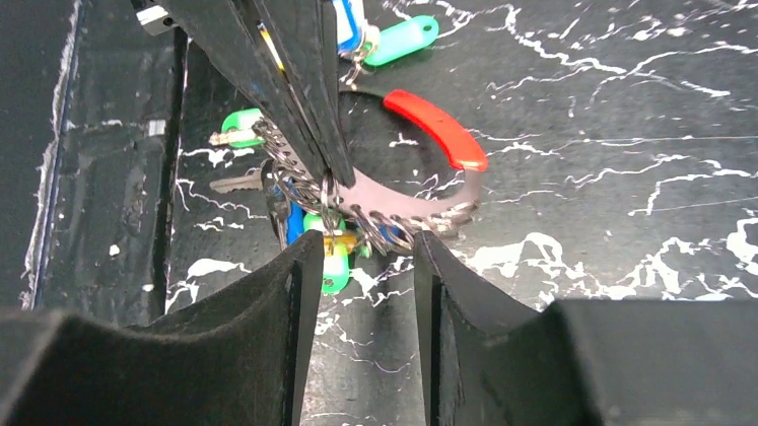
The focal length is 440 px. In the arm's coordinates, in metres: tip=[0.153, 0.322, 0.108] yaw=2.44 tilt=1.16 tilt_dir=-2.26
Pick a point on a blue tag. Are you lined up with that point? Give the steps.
Blue tag: at (348, 27)
Spot straight below the gripper: (370, 250)
Gap right in the image ~ -0.015 m
Gap up in the image ~ 0.135 m
Image right, in the arm's axes = (cos(yaw), sin(yaw)) = (cos(2.44), sin(2.44)) = (-0.764, 0.645)
Image up, in the arm's axes = (-sin(yaw), cos(yaw)) = (-0.645, -0.764)
Move = gap right * image right + gap up * image up = -0.015 * (-0.764, 0.645) + 0.135 * (-0.645, -0.764) = (-0.076, -0.113) m
Target = tip + move = (0.153, 0.322) + (-0.076, -0.113) = (0.077, 0.209) m
Distance to move = sqrt((-0.076)**2 + (-0.113)**2) = 0.136 m
Lined up (within 0.02 m)? 0.136 >= 0.02, so no
